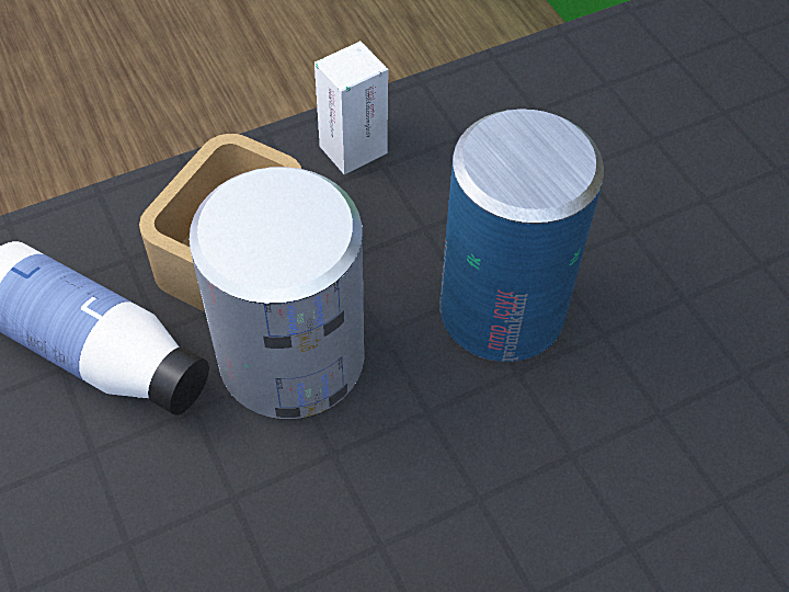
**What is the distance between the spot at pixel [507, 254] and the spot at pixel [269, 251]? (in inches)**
4.1 in.

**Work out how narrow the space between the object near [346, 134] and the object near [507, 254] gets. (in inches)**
3.7 in.

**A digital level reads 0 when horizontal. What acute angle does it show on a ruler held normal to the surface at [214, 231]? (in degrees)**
90°.

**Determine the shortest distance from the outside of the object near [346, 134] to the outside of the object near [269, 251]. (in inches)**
3.5 in.

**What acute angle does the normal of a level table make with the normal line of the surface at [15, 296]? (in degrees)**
29°.

